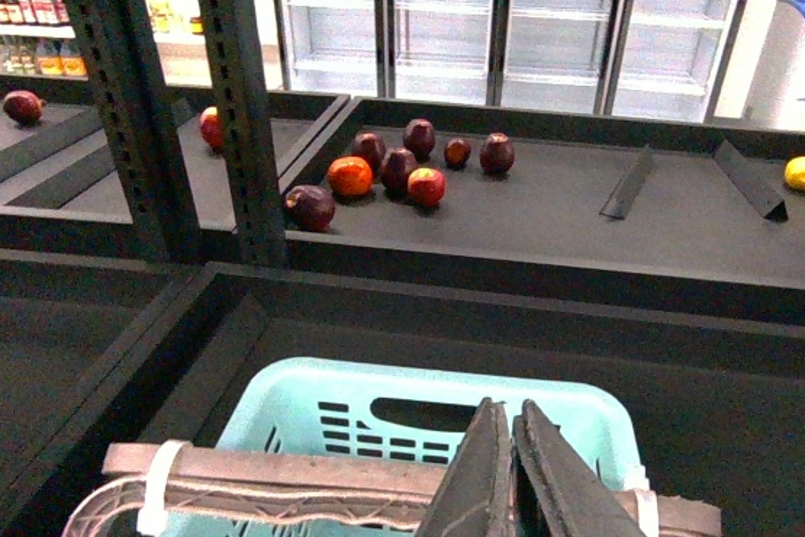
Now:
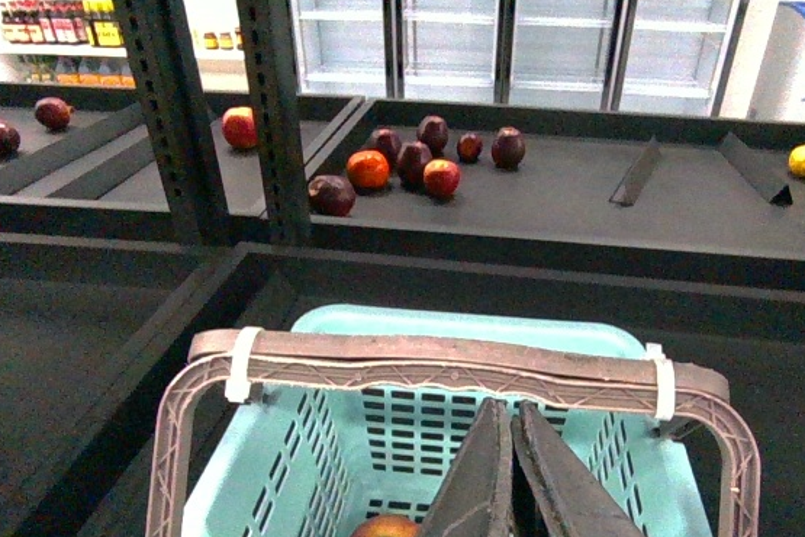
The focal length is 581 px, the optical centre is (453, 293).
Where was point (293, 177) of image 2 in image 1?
[265, 195]
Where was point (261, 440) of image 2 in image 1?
[201, 534]
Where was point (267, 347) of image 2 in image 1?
[189, 467]
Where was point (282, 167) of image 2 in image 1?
[252, 185]
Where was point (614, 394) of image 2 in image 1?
hidden
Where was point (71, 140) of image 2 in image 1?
[41, 137]
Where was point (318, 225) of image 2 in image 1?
[293, 242]
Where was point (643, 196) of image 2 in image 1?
[635, 209]
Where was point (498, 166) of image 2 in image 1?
[485, 173]
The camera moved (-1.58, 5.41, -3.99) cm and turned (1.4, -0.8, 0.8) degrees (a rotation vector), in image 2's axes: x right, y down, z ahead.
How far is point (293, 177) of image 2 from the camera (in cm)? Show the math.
Match in image 1: (265, 195)
Lens distortion: small
Corrected for the turn = (265, 195) rotated by (-1.4, 0.8, -0.8) degrees = (273, 212)
Parallax in y = 212 - 177 = 35 px
Pixels from centre = 212 - 293 = -81 px
Depth = (focal length * move down - pixels from centre * move ahead) / parallax = (581 * 5.41 - (-81) * (-3.99)) / 35 = (3143.21 - 323.19) / 35 = 2820.02 / 35 = 80.6 cm
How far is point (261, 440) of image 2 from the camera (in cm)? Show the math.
Match in image 1: (201, 534)
Lens distortion: small
Corrected for the turn = (201, 534) rotated by (-1.4, 0.8, -0.8) degrees = (211, 553)
Parallax in y = 553 - 440 = 113 px
Pixels from centre = 553 - 293 = 260 px
Depth = (focal length * move down - pixels from centre * move ahead) / parallax = (581 * 5.41 - 260 * (-3.99)) / 113 = (3143.21 - (-1037.4)) / 113 = 4180.61 / 113 = 37.0 cm
